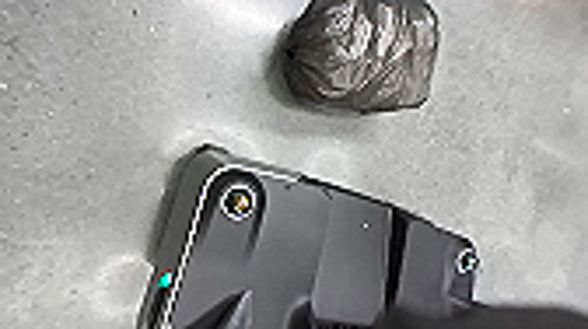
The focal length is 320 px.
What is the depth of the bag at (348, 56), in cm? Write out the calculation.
Actual size ≈ 32.3 cm
Edges: (288, 56), (435, 56)
Size in the image = 435 - 288 = 147 px
Distance = focal length × actual size / size in the image = 320 × 32.3 / 147 = 70.3 cm
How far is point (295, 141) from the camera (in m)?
0.85
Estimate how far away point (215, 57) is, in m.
0.76
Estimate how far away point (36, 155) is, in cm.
64.5
